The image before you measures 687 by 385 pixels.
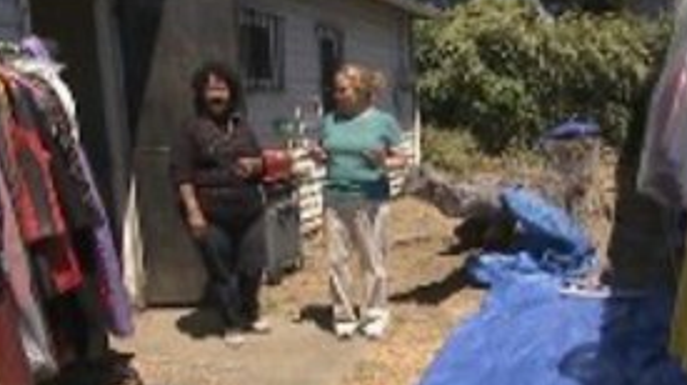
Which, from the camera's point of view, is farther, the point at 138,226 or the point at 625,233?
the point at 625,233

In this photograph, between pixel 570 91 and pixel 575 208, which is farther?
pixel 570 91

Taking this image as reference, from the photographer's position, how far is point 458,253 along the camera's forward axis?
9339 mm

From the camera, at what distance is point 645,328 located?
19.4 ft

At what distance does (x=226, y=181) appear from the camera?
6431 mm

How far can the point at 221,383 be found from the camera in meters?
5.89

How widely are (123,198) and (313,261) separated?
242cm

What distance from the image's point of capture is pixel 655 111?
4421 mm

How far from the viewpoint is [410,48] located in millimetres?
17461

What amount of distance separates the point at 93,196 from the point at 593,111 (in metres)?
14.5

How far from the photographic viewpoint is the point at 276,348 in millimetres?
6518

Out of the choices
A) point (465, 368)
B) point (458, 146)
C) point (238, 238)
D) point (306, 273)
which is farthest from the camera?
point (458, 146)

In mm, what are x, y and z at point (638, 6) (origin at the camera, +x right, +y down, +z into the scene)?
(8566, -5379, 28648)

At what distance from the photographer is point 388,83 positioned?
15671mm

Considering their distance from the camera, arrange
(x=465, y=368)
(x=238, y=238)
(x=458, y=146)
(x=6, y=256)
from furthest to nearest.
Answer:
(x=458, y=146) → (x=238, y=238) → (x=465, y=368) → (x=6, y=256)

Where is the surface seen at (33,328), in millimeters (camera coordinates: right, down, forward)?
(-1458, 646, 4675)

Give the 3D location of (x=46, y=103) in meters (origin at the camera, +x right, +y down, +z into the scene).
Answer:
(-1.46, -0.43, 4.95)

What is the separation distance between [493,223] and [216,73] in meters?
3.48

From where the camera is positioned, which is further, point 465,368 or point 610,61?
point 610,61

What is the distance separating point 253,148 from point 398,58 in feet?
33.5

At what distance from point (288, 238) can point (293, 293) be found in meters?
0.75

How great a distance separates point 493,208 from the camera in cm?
894

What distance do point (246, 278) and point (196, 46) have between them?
177cm
